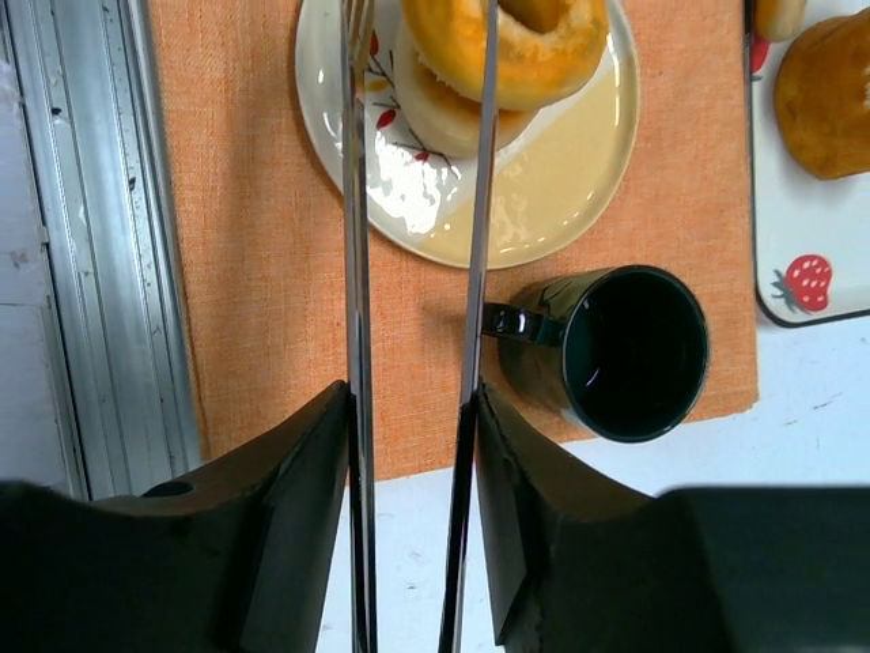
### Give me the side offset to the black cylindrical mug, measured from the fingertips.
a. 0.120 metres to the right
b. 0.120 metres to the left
a

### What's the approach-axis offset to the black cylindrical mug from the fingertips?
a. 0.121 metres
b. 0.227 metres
a

